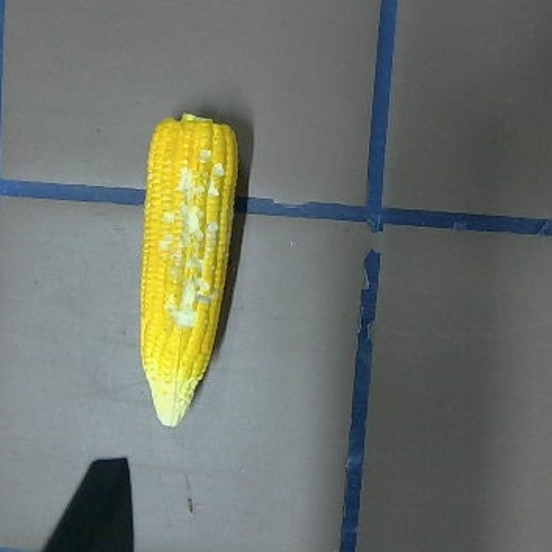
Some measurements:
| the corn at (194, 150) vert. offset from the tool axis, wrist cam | 6.4 cm up. |
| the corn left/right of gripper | Left. |
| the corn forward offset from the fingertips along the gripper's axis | 24.7 cm. |
